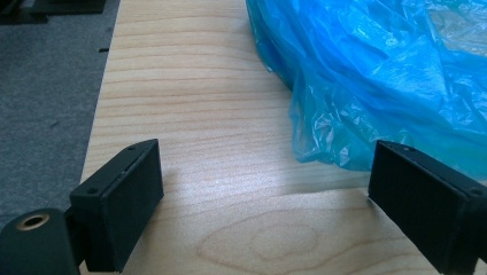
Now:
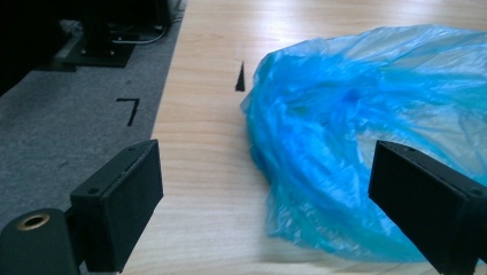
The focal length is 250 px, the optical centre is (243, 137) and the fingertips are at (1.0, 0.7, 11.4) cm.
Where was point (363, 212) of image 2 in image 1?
[453, 105]
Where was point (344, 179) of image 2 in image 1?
[411, 60]
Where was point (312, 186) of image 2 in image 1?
[362, 76]
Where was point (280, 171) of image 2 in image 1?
[308, 61]
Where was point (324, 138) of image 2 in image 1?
[372, 8]
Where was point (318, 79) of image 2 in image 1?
out of view
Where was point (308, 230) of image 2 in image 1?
[359, 144]
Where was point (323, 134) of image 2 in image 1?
[369, 5]
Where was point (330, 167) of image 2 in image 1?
[385, 48]
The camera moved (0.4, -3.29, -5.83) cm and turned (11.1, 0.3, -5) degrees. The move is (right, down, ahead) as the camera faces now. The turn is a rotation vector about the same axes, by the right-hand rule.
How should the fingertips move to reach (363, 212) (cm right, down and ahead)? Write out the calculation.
Match in image 1: (453, 105)
Lens distortion: small
With the camera's turn undone = (453, 105) rotated by (-11.1, -0.3, 5) degrees = (451, 172)
Parallax in x = 451 - 363 = 88 px
Pixels from centre = 451 - 243 = 208 px
Depth = (focal length × move right - pixels from centre × move ahead) / parallax = (250 × 0.4 - 208 × (-5.83)) / 88 = (100 - (-1212.64)) / 88 = 1312.64 / 88 = 14.9 cm
Right of the camera = (x - centre x) × depth / focal length = (363 - 243) × 14.9 / 250 = 7.2 cm
Down from the camera = (y - centre y) × depth / focal length = (212 - 137) × 14.9 / 250 = 4.5 cm
Offset = (right, down, depth) - fingertips = (7.2, 4.5, 14.9) - (1.0, 0.7, 11.4) = (6.2, 3.8, 3.5) cm
Is that point where the fingertips would close? no
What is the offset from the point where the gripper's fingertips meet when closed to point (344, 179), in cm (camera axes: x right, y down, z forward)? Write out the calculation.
Match in image 1: (411, 60)
Lens distortion: small
With the camera's turn undone = (411, 60) rotated by (-11.1, -0.3, 5) degrees = (407, 125)
Parallax in x = 407 - 344 = 63 px
Pixels from centre = 407 - 243 = 164 px
Depth = (focal length × move right - pixels from centre × move ahead) / parallax = (250 × 0.4 - 164 × (-5.83)) / 63 = (100 - (-956.12)) / 63 = 1056.12 / 63 = 16.8 cm
Right of the camera = (x - centre x) × depth / focal length = (344 - 243) × 16.8 / 250 = 6.8 cm
Down from the camera = (y - centre y) × depth / focal length = (179 - 137) × 16.8 / 250 = 2.8 cm
Offset = (right, down, depth) - fingertips = (6.8, 2.8, 16.8) - (1.0, 0.7, 11.4) = (5.8, 2.1, 5.4) cm
Is that point where the fingertips would close? no
